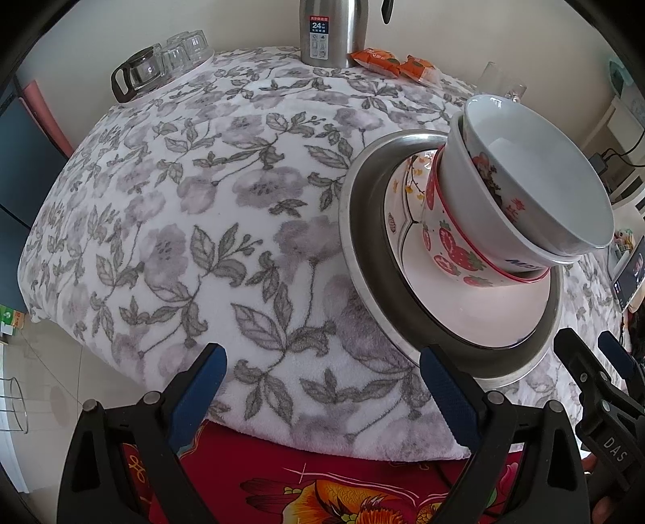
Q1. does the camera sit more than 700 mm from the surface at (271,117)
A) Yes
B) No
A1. B

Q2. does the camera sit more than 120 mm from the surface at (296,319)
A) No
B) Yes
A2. B

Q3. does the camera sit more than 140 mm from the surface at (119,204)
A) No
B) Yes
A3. B

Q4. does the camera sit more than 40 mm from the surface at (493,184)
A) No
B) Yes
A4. B

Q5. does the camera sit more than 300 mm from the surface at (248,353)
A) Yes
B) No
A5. B

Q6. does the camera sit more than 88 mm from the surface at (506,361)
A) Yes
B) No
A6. A

